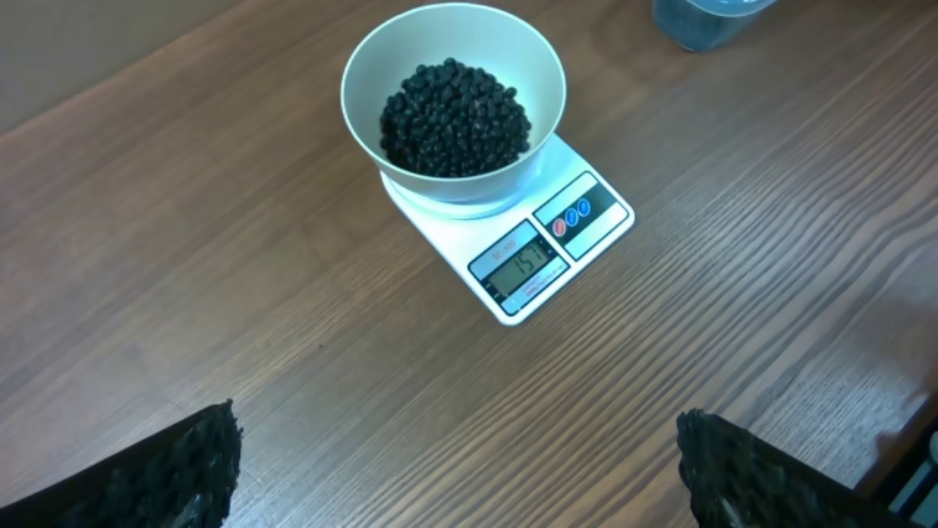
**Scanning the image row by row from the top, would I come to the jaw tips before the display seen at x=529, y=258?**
no

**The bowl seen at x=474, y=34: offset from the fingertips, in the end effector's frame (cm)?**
right 0.3, up 7.1, forward 36.9

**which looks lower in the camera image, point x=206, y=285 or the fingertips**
the fingertips

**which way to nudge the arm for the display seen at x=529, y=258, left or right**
right

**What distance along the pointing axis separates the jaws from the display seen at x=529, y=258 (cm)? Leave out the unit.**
28.3

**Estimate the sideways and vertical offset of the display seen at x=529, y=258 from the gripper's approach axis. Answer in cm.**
right 4.8, down 9.5

